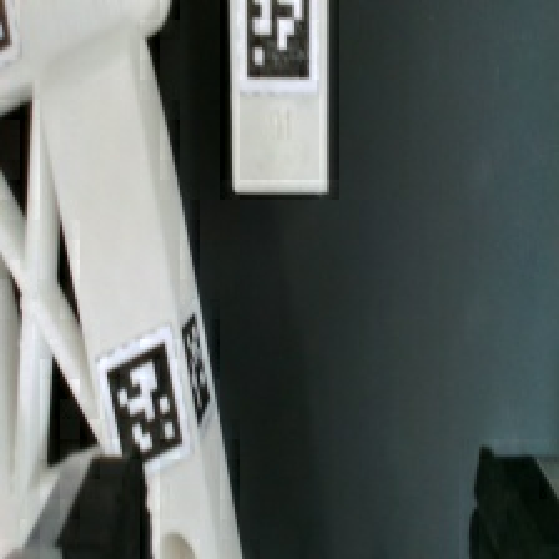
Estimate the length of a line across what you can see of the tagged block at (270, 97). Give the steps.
True size ≈ 3.1 cm
Endpoints: (230, 97), (328, 97)
Size in the image = 328 − 230 = 98 px
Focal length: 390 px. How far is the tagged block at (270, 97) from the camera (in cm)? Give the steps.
Depth = focal length × true size ÷ size in the image = 390 × 3.1 ÷ 98 = 12.3 cm
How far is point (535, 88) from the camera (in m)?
0.155
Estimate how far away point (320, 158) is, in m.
0.127
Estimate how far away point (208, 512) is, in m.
0.135
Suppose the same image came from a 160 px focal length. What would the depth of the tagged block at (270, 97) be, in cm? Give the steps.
Depth = focal length × true size ÷ size in the image = 160 × 3.1 ÷ 98 = 5.1 cm
